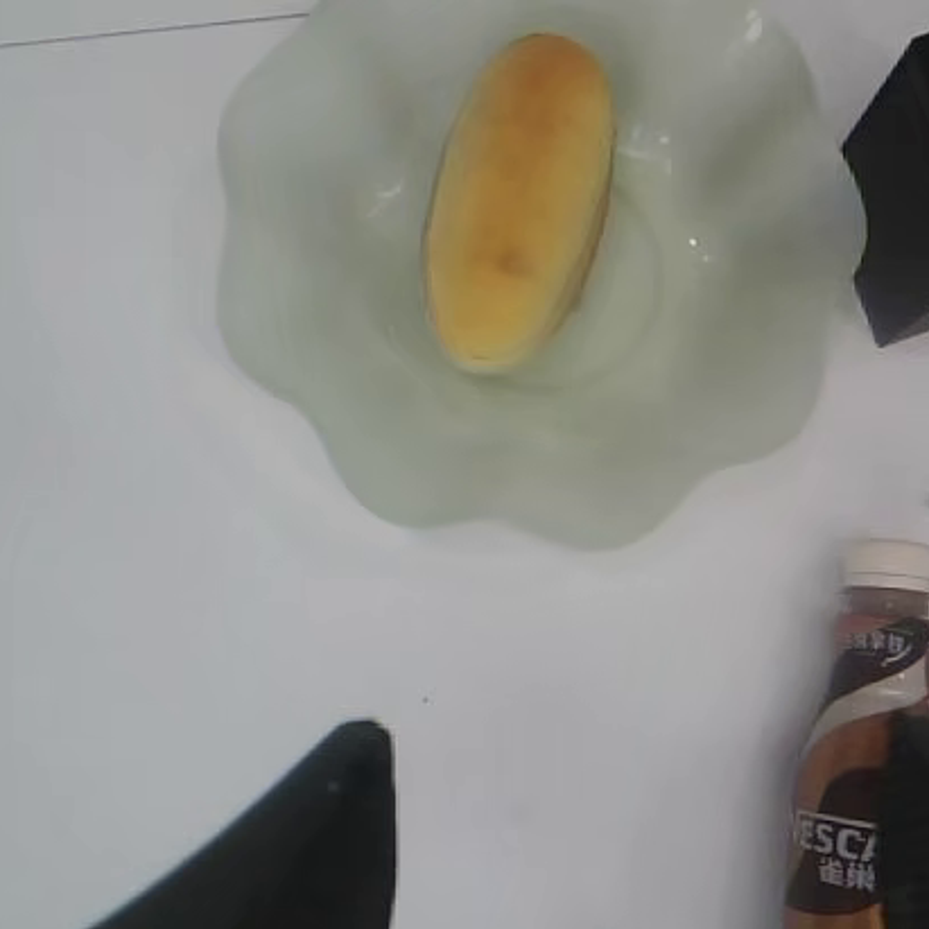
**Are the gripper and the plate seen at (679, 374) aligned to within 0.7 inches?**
No.

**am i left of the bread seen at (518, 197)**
No.

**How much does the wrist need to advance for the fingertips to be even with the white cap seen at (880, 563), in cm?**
25.3 centimetres.

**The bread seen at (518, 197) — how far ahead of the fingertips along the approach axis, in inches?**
10.7 inches.

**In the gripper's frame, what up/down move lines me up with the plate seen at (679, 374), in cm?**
3.1 centimetres down.

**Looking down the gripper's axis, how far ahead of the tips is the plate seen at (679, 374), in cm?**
30.9 centimetres.

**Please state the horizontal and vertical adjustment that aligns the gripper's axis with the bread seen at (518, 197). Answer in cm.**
3.6 centimetres left / 3.7 centimetres up.

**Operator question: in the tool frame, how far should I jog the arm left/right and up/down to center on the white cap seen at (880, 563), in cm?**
8.7 centimetres right / 8.5 centimetres down.

